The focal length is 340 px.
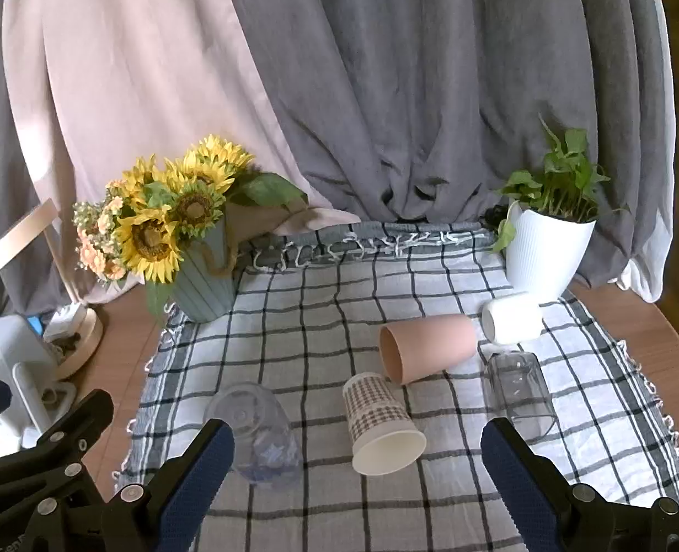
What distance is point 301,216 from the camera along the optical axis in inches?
25.89

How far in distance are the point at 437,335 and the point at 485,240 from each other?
0.320 m

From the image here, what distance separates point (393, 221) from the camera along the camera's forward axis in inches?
24.92

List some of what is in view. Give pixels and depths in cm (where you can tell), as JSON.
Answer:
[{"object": "pink cup", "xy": [429, 345], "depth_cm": 36.1}, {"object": "small white cup", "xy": [512, 317], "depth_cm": 38.8}, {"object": "clear plastic cup", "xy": [258, 436]}, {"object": "clear glass", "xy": [518, 392]}, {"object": "checked cloth", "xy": [352, 530], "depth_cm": 25.5}, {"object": "checked paper cup", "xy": [383, 430], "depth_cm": 27.5}]

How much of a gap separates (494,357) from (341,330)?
0.216 m

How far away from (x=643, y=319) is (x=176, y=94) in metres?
0.883

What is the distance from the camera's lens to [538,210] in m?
0.411

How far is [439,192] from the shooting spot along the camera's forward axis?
55.5cm

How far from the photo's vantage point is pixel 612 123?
0.358 m

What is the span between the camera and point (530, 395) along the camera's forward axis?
0.342m

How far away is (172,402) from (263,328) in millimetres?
175

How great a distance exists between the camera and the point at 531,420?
0.318 m

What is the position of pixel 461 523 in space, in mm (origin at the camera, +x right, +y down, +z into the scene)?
(115, 230, 243)

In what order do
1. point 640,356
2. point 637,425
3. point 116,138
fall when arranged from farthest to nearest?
1. point 116,138
2. point 640,356
3. point 637,425

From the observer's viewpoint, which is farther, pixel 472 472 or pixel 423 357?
pixel 423 357

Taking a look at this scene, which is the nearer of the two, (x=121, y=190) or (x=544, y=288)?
(x=121, y=190)

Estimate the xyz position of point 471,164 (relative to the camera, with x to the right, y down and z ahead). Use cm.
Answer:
(21.4, -19.1, 51.4)

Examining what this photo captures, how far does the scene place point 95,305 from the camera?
0.643 metres
